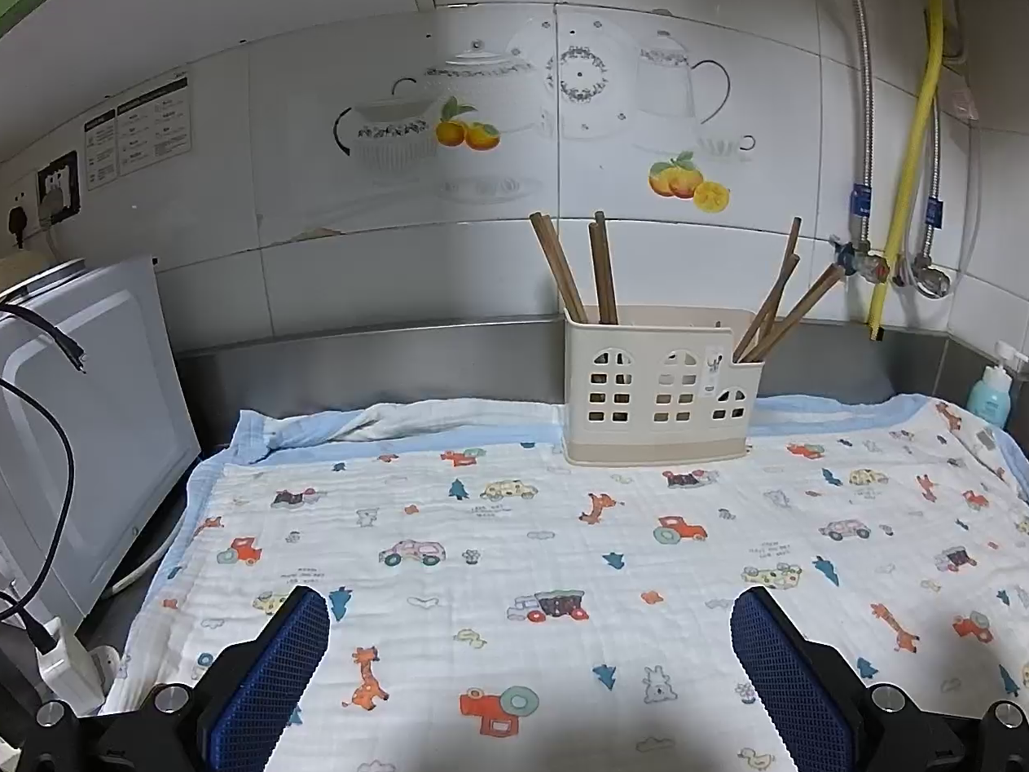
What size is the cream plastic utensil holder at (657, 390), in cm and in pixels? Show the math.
Actual size: about 15.7 cm
Edge pixels: (662, 465), (665, 306)
Size in pixels = sqrt((665 - 662)^2 + (465 - 306)^2) = 159 px
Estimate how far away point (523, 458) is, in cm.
49.8
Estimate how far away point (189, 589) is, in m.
0.325
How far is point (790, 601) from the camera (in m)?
0.325
